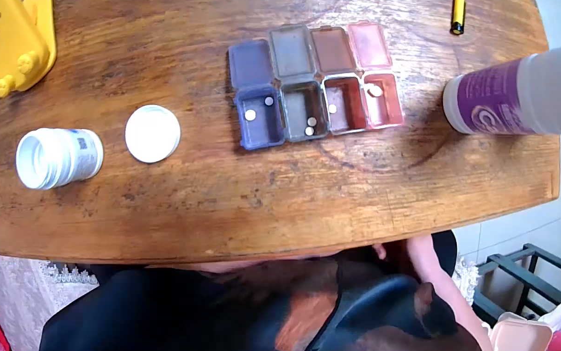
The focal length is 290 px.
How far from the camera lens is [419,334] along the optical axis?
212 millimetres

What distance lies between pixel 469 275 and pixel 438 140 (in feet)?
1.873

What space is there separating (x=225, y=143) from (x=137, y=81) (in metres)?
0.086

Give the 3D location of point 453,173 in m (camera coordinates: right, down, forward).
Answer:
(0.147, -0.001, 0.211)

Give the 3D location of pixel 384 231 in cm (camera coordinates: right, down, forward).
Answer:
(8.2, 4.5, 21.3)

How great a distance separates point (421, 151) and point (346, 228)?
0.282ft

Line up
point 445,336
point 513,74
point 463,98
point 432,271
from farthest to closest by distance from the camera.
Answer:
1. point 432,271
2. point 445,336
3. point 463,98
4. point 513,74

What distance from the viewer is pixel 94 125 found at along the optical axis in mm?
191

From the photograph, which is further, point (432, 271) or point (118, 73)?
point (432, 271)

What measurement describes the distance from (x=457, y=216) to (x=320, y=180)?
13.2cm

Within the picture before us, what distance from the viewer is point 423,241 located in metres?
0.343

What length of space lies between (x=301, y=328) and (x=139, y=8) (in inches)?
11.04

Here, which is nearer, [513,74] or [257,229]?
[513,74]

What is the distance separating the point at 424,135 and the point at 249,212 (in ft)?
0.489

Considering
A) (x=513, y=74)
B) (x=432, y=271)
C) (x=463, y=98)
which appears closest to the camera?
(x=513, y=74)

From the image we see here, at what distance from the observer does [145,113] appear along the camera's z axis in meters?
0.182

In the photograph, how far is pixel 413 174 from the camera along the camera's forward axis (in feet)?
0.687

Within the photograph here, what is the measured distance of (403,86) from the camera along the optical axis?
0.199 metres

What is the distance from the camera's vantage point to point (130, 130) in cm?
18.1

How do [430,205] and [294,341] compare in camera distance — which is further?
[430,205]

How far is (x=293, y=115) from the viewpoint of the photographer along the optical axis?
19.7 centimetres

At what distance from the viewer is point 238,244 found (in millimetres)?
209

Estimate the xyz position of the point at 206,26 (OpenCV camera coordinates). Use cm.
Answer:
(-5.7, -11.1, 18.8)
